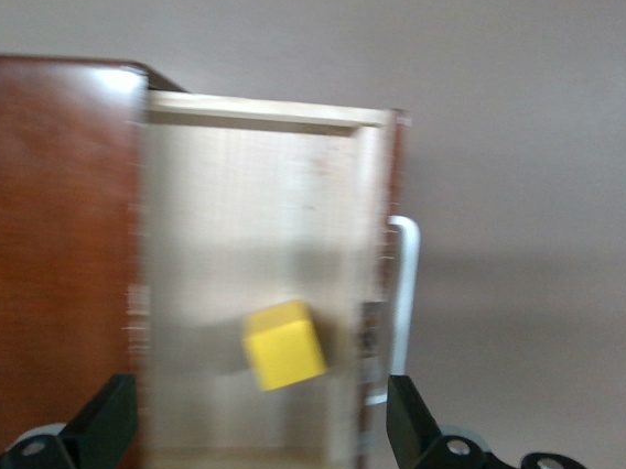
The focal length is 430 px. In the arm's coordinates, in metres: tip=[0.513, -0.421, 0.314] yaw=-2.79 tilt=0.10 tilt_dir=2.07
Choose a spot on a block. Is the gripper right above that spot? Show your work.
Block: at (280, 340)
Where the gripper would land: (274, 249)
Offset right in the image ≈ 0.004 m
Offset up in the image ≈ -0.062 m
Image right, in the arm's axes = (cos(yaw), sin(yaw)) = (cos(-2.79), sin(-2.79)) = (-0.939, -0.344)
Image up, in the arm's axes = (-sin(yaw), cos(yaw)) = (0.344, -0.939)
Move = offset right * image right + offset up * image up = 0.004 * (-0.939, -0.344) + (-0.062) * (0.344, -0.939) = (-0.025, 0.057) m
Target = tip + move = (0.513, -0.421) + (-0.025, 0.057) = (0.488, -0.364) m
Distance to move = sqrt((-0.025)^2 + 0.057^2) = 0.062 m
Lined up (within 0.02 m)? 0.062 >= 0.02, so no
